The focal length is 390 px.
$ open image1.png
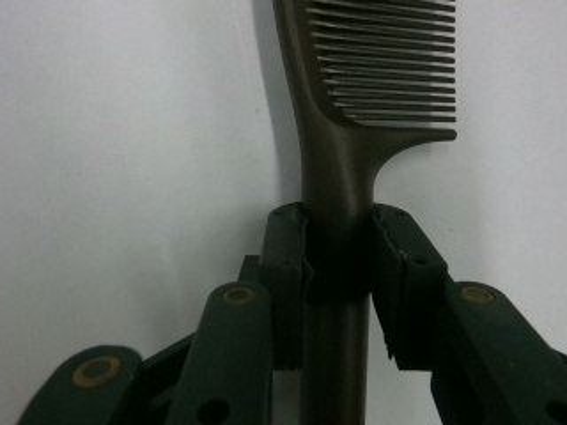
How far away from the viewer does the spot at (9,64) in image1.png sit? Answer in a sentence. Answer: The spot at (9,64) in image1.png lies at roughly 87 mm from the camera.
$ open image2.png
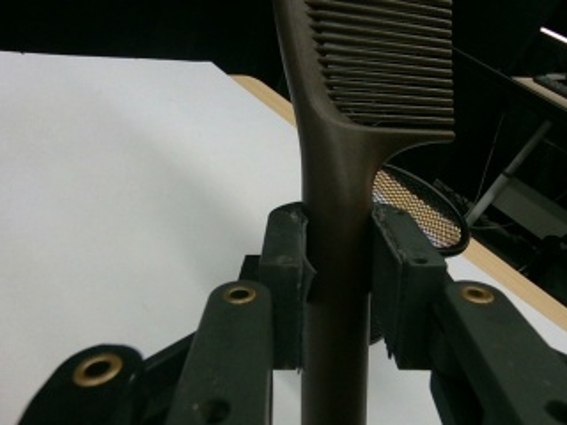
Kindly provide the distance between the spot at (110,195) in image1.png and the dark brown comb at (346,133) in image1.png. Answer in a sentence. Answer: In the real scene, the spot at (110,195) in image1.png and the dark brown comb at (346,133) in image1.png are separated by 60 mm, point to point.
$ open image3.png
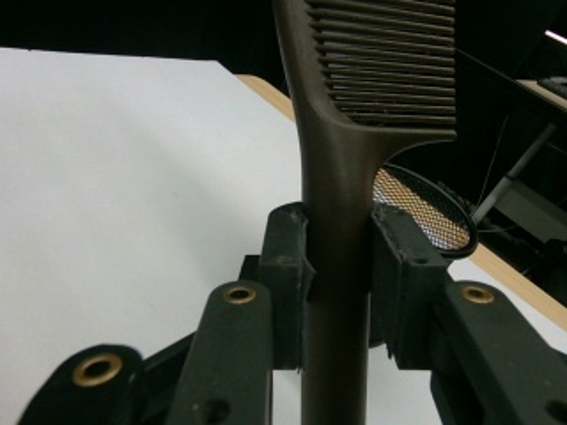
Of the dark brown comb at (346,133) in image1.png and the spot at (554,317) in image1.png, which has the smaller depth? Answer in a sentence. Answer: Looking at the dark brown comb at (346,133) in image1.png and the spot at (554,317) in image1.png, what sits nearer the lens is the dark brown comb at (346,133) in image1.png.
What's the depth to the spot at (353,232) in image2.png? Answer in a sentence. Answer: The range from the camera to the spot at (353,232) in image2.png is 83 mm.
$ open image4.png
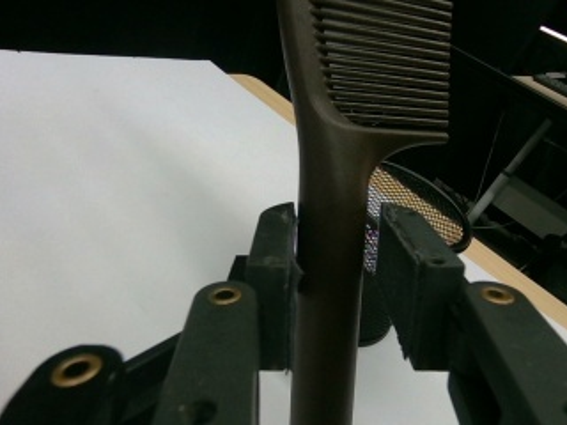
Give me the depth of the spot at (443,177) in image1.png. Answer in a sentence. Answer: Measured from the camera, the spot at (443,177) in image1.png is 117 mm away.
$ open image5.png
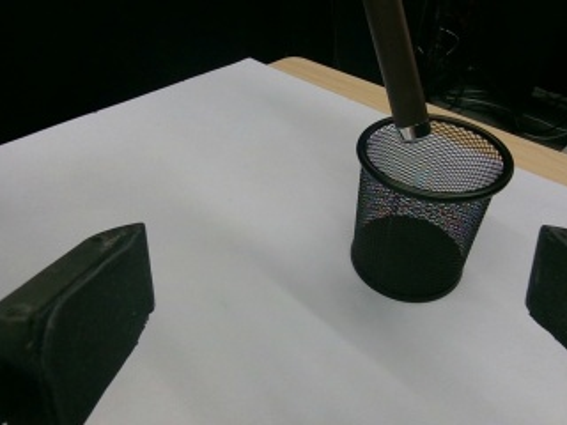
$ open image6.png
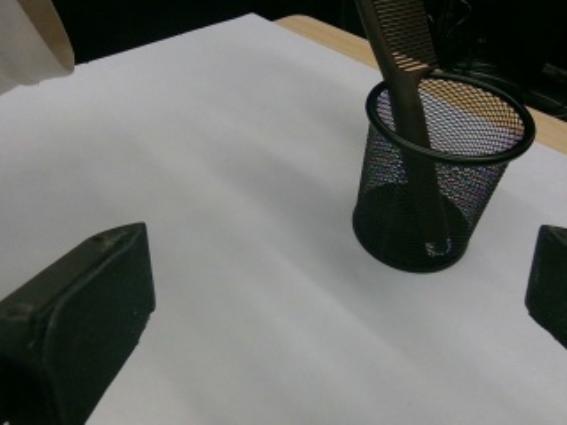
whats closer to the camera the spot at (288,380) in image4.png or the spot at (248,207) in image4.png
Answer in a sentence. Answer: Between the spot at (288,380) in image4.png and the spot at (248,207) in image4.png, the one that comes first in depth is the spot at (288,380) in image4.png.
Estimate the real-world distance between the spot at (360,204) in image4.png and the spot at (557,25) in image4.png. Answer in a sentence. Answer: The vector from the spot at (360,204) in image4.png to the spot at (557,25) in image4.png has a length of 1660 mm.
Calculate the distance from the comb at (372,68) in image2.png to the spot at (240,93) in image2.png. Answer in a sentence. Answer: The straight-line distance between the comb at (372,68) in image2.png and the spot at (240,93) in image2.png is 470 mm.
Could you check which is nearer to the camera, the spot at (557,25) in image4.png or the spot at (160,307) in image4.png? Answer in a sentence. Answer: Out of the spot at (557,25) in image4.png and the spot at (160,307) in image4.png, closest to the camera is the spot at (160,307) in image4.png.
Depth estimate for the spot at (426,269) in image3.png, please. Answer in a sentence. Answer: The spot at (426,269) in image3.png is at a depth of 68 mm.
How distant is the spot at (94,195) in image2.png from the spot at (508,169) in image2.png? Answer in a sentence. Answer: The actual distance between the spot at (508,169) in image2.png and the spot at (94,195) in image2.png is close to 1545 mm.
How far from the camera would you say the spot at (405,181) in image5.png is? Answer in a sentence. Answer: The camera is separated from the spot at (405,181) in image5.png by 279 mm.
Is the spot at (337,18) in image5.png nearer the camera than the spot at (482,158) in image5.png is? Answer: No
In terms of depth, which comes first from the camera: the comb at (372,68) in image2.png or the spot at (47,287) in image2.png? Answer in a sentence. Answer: Of the comb at (372,68) in image2.png and the spot at (47,287) in image2.png, the shallower in depth is the comb at (372,68) in image2.png.
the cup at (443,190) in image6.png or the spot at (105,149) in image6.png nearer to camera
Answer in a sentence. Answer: From the camera's viewpoint, the closer of the cup at (443,190) in image6.png and the spot at (105,149) in image6.png is the cup at (443,190) in image6.png.
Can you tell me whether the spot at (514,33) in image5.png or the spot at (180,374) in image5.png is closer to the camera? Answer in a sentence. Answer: Depth-wise, of the spot at (514,33) in image5.png and the spot at (180,374) in image5.png, the nearer is the spot at (180,374) in image5.png.
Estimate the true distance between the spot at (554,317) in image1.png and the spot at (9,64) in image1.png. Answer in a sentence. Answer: As the crow flies, the spot at (554,317) in image1.png to the spot at (9,64) in image1.png is 185 mm.
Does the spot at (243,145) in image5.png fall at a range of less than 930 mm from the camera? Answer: Yes
